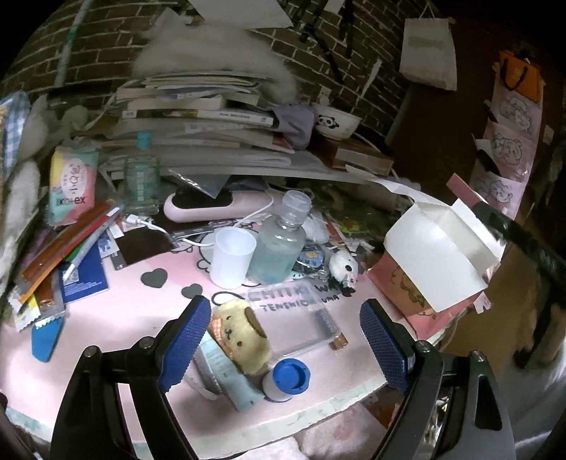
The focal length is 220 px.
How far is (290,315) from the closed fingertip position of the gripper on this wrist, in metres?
0.096

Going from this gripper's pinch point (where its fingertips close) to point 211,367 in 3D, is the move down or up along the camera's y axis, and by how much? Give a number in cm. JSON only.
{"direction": "down", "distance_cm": 6.0}

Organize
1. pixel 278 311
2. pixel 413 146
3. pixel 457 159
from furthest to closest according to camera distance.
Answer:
1. pixel 413 146
2. pixel 457 159
3. pixel 278 311

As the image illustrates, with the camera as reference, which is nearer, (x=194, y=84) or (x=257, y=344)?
(x=257, y=344)

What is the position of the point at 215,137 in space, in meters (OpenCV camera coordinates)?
(-0.098, -0.154, 0.287)

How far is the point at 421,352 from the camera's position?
64 millimetres

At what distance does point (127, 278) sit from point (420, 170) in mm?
839

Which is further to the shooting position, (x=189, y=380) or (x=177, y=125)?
(x=177, y=125)

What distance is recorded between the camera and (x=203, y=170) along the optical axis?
0.274m

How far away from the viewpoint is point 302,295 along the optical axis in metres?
0.243

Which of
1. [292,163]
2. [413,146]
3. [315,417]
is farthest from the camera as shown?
[413,146]

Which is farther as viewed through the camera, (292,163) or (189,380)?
(292,163)

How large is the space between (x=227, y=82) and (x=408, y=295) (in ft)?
1.342

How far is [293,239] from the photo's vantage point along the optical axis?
0.679 ft

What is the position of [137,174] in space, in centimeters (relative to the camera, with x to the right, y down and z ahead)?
(-18.0, -8.3, 21.7)

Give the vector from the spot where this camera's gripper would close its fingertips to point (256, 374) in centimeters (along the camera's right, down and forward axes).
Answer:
(-2.1, 7.5, 2.4)

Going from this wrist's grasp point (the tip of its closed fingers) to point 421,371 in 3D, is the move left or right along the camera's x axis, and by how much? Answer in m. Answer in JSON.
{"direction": "right", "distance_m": 0.049}

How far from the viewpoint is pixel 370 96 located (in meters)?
0.624

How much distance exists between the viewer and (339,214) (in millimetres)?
433

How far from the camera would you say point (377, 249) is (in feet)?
1.283

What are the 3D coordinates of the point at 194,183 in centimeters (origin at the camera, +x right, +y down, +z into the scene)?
(-11.3, -7.5, 25.8)

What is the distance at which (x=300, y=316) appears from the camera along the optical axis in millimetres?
220

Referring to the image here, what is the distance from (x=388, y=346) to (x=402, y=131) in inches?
35.10

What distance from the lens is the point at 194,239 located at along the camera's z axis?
250 millimetres

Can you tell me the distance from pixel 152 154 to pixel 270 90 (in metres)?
0.303

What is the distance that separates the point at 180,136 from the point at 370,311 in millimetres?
308

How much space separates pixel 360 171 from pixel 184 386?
412 mm
